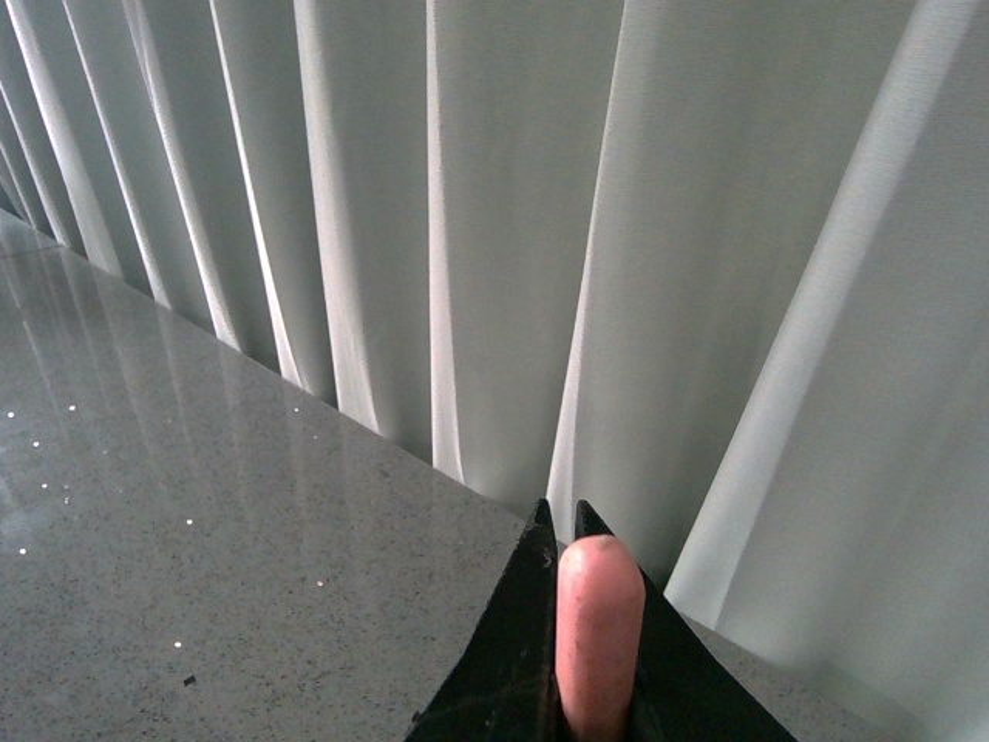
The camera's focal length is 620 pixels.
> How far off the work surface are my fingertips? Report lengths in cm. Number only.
33.1
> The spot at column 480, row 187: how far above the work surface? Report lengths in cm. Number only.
29.0
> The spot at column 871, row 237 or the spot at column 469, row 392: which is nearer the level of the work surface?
spot at column 469, row 392
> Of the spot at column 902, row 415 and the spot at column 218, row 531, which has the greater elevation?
spot at column 902, row 415
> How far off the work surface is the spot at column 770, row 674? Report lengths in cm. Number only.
0.0
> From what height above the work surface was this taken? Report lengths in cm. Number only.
40.2
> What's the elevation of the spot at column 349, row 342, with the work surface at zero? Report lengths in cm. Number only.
10.7
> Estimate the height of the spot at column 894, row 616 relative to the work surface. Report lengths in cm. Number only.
6.1
